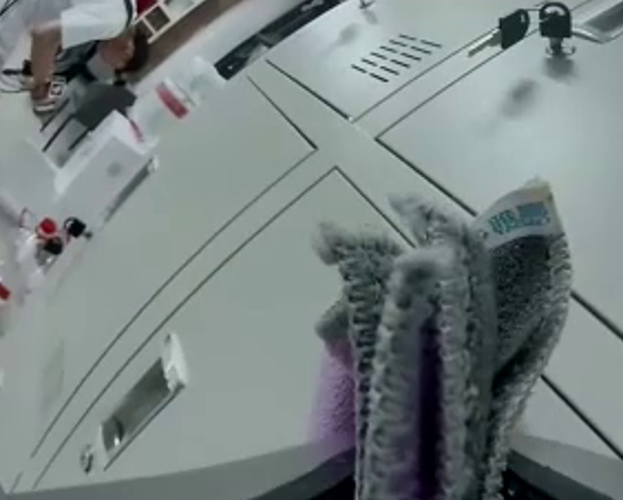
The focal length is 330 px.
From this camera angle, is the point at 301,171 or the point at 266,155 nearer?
the point at 301,171

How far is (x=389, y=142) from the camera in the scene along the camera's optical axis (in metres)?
0.20

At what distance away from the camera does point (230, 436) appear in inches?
6.11

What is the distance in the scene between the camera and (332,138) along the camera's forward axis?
235mm

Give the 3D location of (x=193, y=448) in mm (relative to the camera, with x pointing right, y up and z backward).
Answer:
(-67, -100, -166)

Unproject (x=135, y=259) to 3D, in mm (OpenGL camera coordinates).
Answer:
(-160, -8, -311)

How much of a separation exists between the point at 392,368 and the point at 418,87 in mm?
215

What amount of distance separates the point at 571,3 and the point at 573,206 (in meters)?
0.23

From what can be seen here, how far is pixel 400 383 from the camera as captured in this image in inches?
2.52

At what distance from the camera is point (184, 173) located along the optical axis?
0.35 m

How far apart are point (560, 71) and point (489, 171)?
0.320 ft

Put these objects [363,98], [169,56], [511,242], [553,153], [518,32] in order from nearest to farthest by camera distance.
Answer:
[511,242] < [553,153] < [518,32] < [363,98] < [169,56]

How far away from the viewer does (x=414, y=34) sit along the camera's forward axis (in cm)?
26.9

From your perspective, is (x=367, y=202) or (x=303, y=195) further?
(x=303, y=195)

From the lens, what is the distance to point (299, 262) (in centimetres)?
18.7

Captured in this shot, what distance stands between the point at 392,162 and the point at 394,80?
94mm

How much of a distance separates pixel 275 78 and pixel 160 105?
4.674ft

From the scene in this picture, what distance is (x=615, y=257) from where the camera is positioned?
9.2 cm

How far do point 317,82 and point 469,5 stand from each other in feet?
0.54

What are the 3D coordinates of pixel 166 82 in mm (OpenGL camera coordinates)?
(-704, 755, -1527)

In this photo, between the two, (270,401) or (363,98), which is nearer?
(270,401)

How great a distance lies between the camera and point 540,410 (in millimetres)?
86

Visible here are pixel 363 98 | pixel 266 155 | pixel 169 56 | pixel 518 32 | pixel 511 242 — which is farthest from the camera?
pixel 169 56
